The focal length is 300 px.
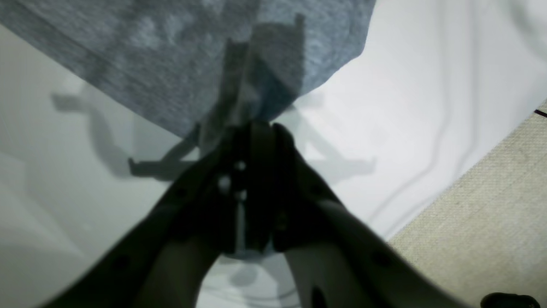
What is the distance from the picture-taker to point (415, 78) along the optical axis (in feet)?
0.771

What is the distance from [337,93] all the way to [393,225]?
139mm

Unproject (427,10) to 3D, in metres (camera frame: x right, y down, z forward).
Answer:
(0.104, -0.098, 0.217)

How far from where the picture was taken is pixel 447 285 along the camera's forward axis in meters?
1.360

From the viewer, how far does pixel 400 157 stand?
261 millimetres

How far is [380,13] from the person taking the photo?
21.6 cm

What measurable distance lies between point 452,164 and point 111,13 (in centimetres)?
27.6

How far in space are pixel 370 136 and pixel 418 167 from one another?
0.170 feet

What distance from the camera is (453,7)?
21.7 cm

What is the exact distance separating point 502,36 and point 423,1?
0.209 feet

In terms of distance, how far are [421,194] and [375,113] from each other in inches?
3.53

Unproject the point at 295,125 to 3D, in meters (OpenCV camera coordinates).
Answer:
(0.017, -0.023, 0.247)

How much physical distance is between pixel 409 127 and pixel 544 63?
0.326 ft

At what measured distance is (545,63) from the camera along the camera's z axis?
0.232 meters

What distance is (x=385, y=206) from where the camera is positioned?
0.278 m

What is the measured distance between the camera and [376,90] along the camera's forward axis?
0.780ft

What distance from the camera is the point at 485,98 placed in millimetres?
242

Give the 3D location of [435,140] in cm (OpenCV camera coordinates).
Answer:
(13.2, -1.0, 25.5)
